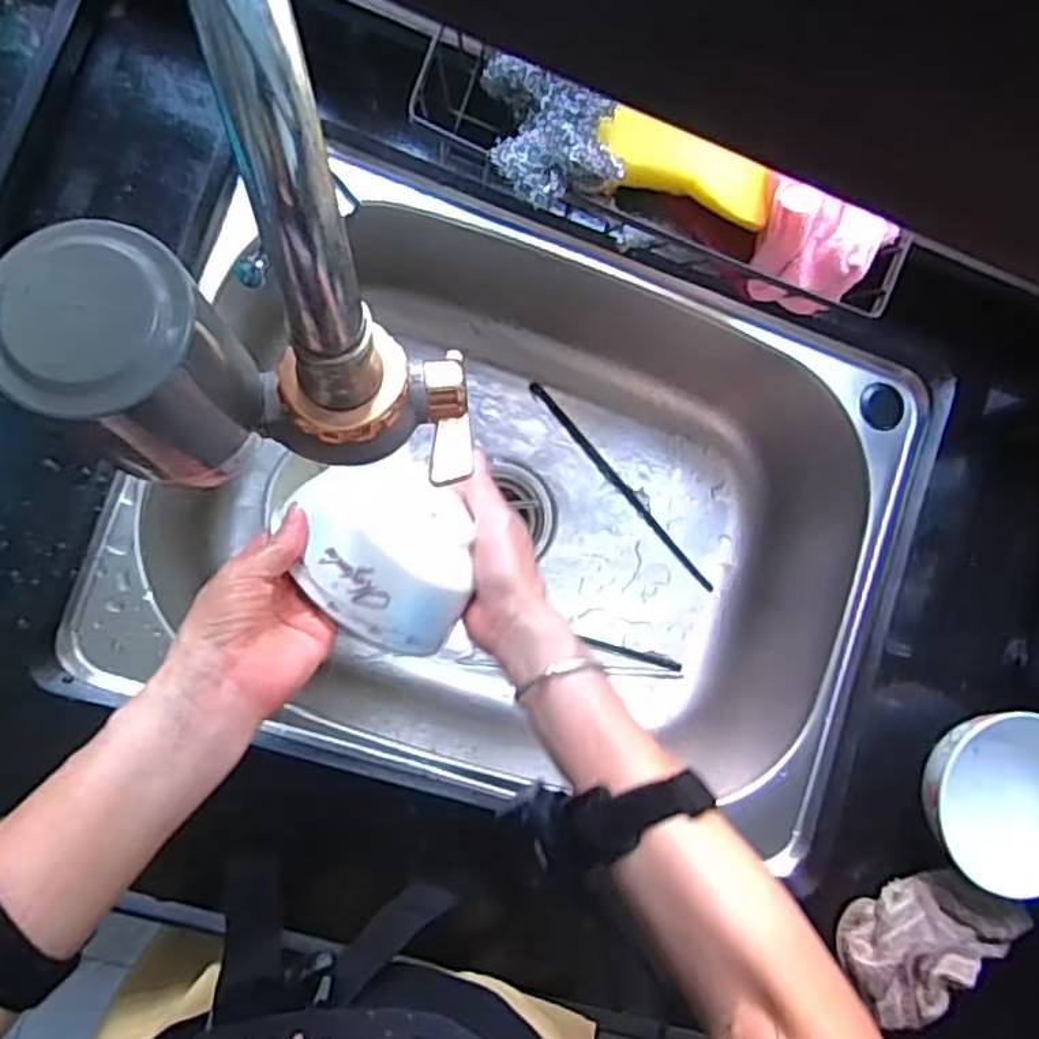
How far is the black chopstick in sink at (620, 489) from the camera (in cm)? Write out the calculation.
Endpoints: (530, 383), (712, 590)
Physical span: about 27.2 cm
Span in pixels = sqrt((712 - 530)^2 + (590 - 383)^2) = 276 px
Focal length: about 800 px
Depth = focal length * physical span / span in pixels = 800 * 27.2 / 276 = 78.8 cm
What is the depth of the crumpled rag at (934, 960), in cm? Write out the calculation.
Endpoints: (866, 1005), (1025, 907)
Physical span: about 13.4 cm
Span in pixels = sqrt((1025 - 866)^2 + (1005 - 907)^2) = 187 px
Depth = focal length * physical span / span in pixels = 800 * 13.4 / 187 = 57.3 cm
